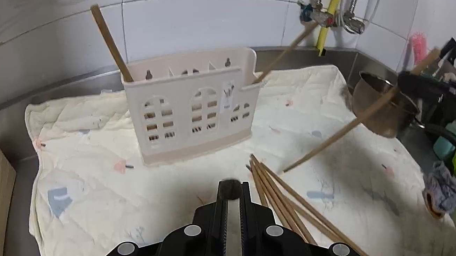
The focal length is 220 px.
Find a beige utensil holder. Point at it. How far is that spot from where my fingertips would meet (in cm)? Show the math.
Where the fingertips would meet: pixel (233, 190), depth ≈ 13.1 cm
Beige utensil holder: pixel (193, 110), depth ≈ 27.5 cm
Ahead = object depth - fingertip depth = 27.5 - 13.1 = 14.4 cm
Right of the fingertips ≈ -5.2 cm
Down from the fingertips ≈ -6.5 cm
Total distance = √(ahead² + right² + down²) = √(14.4² + (-5.2)² + (-6.5)²) = 16.6 cm
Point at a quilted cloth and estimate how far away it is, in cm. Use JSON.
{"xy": [99, 159], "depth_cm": 29.3}
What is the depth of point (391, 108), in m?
0.368
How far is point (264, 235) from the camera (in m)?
0.076
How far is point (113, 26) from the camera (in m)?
0.274
